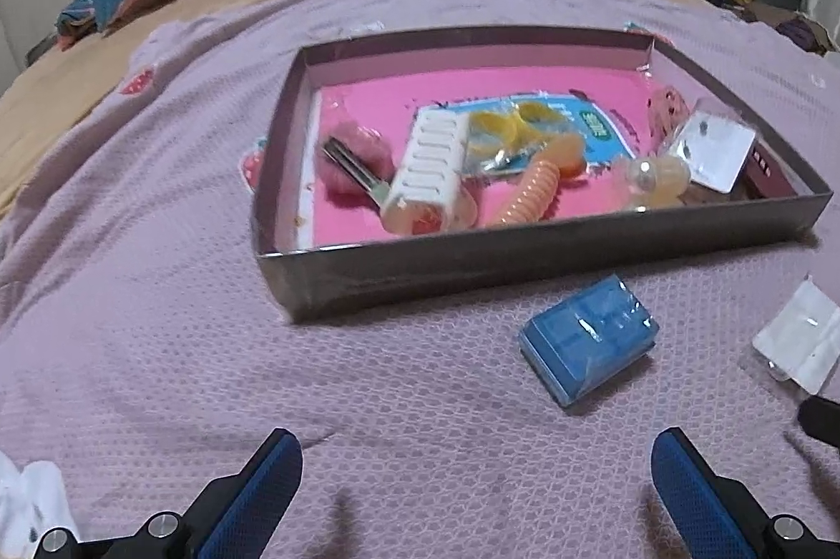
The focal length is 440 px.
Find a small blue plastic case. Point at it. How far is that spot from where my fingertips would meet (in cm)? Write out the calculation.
Where the fingertips would meet: at (472, 430), depth ≈ 13.1 cm
Small blue plastic case: at (587, 337), depth ≈ 14.8 cm
Ahead = object depth − fingertip depth = 14.8 − 13.1 = 1.7 cm
Right of the fingertips ≈ 4.0 cm
Down from the fingertips ≈ -2.7 cm
Total distance = √(ahead² + right² + down²) = √(1.7² + 4.0² + (-2.7)²) = 5.1 cm
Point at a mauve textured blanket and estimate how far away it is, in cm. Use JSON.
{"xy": [117, 325], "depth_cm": 16.5}
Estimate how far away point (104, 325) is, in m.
0.165
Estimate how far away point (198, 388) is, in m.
0.150
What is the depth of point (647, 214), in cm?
16.4
